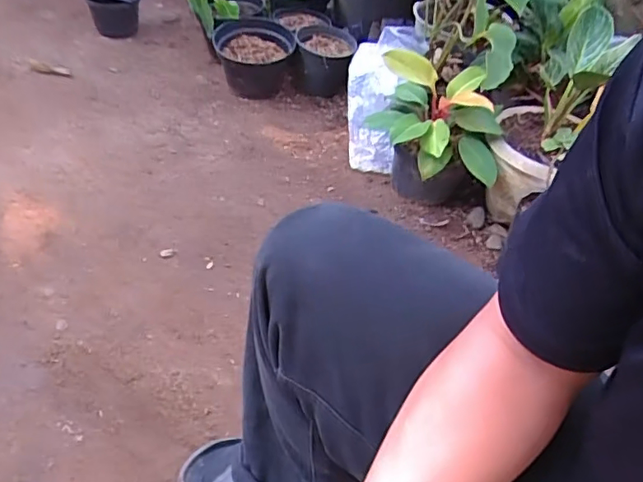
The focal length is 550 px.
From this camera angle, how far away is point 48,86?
1226 millimetres

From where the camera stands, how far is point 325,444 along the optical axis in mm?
445

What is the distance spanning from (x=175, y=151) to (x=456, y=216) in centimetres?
56.4

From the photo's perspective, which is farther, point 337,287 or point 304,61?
point 304,61

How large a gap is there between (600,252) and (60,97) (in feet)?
3.966

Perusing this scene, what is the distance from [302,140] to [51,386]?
653mm

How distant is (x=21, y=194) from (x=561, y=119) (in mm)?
955

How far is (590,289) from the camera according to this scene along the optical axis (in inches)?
11.25

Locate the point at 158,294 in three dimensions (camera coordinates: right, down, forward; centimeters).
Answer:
(-26.2, 8.7, 87.0)

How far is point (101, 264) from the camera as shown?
0.897 m

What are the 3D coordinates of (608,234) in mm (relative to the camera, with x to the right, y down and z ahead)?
(138, -3, 268)

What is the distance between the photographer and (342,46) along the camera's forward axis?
3.905 feet

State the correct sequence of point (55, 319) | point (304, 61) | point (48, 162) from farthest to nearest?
point (304, 61)
point (48, 162)
point (55, 319)

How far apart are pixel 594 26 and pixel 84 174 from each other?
3.002 feet

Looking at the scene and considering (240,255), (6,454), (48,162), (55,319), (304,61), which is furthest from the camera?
(304,61)

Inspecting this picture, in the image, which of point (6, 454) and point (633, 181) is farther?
point (6, 454)

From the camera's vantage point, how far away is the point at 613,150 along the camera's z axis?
0.255 meters

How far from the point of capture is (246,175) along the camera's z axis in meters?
1.062

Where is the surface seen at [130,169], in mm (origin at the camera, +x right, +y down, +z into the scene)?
(-365, -138, 1030)

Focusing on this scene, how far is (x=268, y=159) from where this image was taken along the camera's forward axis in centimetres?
109.5

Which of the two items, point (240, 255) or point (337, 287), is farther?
point (240, 255)

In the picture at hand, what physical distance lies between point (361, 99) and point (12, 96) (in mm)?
776

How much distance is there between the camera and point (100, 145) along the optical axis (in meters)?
1.084
